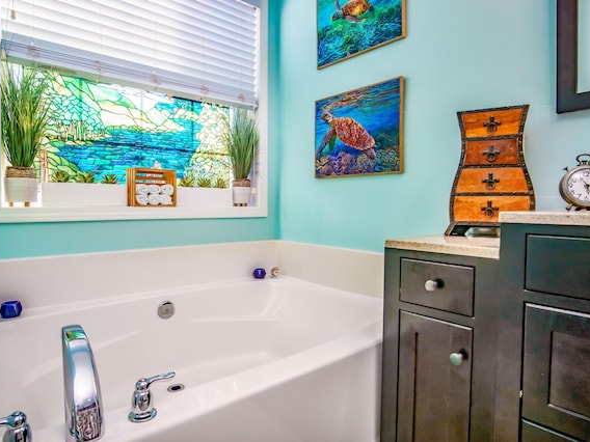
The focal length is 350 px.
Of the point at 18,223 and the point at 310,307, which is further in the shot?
the point at 310,307

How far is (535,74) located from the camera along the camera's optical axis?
1309 mm

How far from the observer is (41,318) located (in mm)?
1479

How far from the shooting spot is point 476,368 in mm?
1031

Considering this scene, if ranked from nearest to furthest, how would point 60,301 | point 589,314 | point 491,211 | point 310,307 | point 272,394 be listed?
point 589,314, point 272,394, point 491,211, point 60,301, point 310,307

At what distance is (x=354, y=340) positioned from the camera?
130cm

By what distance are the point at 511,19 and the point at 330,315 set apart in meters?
1.52

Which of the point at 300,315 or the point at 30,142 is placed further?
the point at 300,315

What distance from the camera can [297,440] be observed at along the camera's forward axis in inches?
42.1

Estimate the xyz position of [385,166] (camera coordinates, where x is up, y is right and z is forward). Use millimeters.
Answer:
(275, 457, 1776)

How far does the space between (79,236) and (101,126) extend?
2.08 feet

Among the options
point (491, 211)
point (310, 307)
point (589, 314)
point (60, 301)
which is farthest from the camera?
point (310, 307)

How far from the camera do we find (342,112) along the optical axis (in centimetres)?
198

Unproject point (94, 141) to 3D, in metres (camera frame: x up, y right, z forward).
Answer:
(0.44, -1.10, 1.87)

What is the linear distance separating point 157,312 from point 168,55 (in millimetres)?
1462

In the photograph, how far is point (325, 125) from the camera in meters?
2.08

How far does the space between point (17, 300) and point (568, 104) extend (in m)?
2.32

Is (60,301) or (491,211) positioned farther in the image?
(60,301)

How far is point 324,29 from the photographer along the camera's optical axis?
6.80 feet

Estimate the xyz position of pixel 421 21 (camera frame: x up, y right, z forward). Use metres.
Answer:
(0.93, 0.58, 1.63)

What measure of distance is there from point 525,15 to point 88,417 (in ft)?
5.97

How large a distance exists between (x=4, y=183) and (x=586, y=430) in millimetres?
2176

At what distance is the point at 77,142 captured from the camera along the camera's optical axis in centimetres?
182
